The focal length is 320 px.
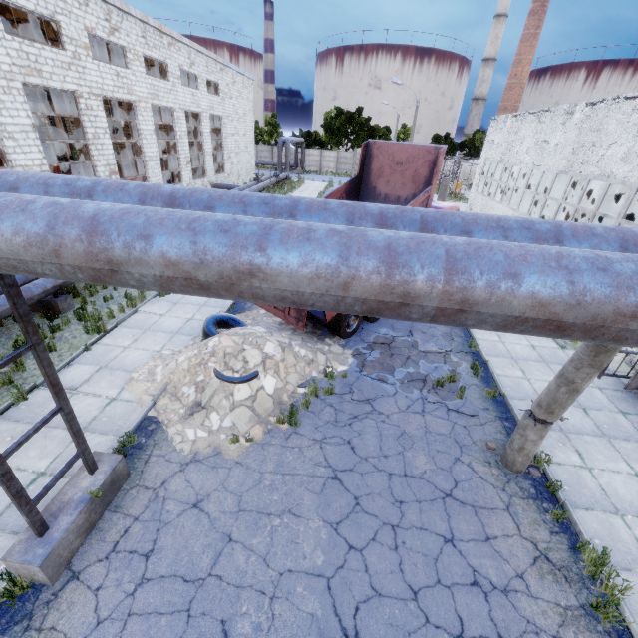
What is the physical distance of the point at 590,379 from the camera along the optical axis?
16.9 ft

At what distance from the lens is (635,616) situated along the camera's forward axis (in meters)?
4.76

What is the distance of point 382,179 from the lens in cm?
1203

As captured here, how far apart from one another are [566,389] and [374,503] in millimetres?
3929

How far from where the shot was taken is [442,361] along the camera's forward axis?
1004cm

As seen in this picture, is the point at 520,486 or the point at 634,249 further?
the point at 520,486

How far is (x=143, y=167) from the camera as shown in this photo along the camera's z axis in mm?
20969

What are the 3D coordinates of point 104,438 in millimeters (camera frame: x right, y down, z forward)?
(-4548, 2522, 6754)

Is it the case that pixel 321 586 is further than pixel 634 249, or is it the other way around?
pixel 321 586

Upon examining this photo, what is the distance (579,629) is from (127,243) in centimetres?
745

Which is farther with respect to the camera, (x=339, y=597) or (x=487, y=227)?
(x=339, y=597)

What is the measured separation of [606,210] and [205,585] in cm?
2799

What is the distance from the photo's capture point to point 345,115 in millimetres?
52750

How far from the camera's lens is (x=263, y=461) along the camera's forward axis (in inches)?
259

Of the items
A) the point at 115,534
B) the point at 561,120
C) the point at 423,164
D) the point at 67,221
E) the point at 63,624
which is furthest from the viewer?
the point at 561,120

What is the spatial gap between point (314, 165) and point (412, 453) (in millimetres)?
58939

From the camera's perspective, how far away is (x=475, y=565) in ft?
17.0

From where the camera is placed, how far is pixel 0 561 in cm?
482

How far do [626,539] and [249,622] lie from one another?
6598mm

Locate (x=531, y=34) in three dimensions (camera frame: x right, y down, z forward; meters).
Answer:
(46.08, -61.62, 69.06)

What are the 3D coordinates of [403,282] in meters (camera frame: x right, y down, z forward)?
(0.49, -0.21, 1.87)

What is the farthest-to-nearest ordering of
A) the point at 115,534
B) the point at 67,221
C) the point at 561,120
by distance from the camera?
the point at 561,120 > the point at 115,534 > the point at 67,221

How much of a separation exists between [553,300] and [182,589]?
5.99 m
